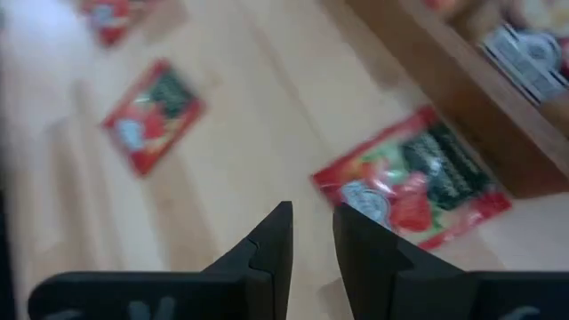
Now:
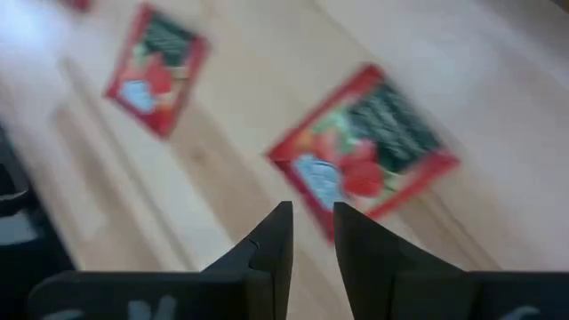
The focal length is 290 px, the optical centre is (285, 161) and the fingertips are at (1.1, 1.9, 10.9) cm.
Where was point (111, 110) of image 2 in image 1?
[102, 140]
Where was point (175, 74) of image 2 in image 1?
[169, 124]
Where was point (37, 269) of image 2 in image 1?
out of view
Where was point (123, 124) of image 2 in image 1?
[108, 154]
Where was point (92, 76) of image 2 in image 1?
[95, 106]
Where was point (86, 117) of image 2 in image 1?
[78, 139]
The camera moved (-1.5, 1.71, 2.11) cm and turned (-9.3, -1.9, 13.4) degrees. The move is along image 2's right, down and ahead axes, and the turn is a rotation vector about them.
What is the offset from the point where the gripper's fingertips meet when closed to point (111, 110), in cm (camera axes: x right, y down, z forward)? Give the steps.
Same point in image 1: (102, 140)
Lens distortion: small
Corrected for the turn = (102, 140) rotated by (9.3, 1.9, -13.4) degrees = (108, 135)
Shift in y = 135 − 110 = 25 px
Pixels from centre = 135 − 161 = -26 px
Depth = (focal length × move down − pixels from centre × move ahead) ÷ shift = (290 × 1.71 − (-26) × 2.11) ÷ 25 = (495.9 − (-54.86)) ÷ 25 = 550.76 ÷ 25 = 22.0 cm
Right of the camera ≈ -13.4 cm
Down from the camera ≈ -3.9 cm
From the fingertips = (right, down, depth) − fingertips = (-13.4, -3.9, 22.0) − (1.1, 1.9, 10.9) = (-14.5, -5.8, 11.1) cm
Between the fingers? no
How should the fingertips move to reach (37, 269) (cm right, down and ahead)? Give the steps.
Same point in image 1: out of view, so can't triangulate
Depth by eye ≈ 24.1 cm
Right of the camera ≈ -20.9 cm
Down from the camera ≈ 9.1 cm
From the fingertips = (right, down, depth) − fingertips = (-20.9, 9.1, 24.1) − (1.1, 1.9, 10.9) = (-22.0, 7.2, 13.2) cm
Between the fingers? no
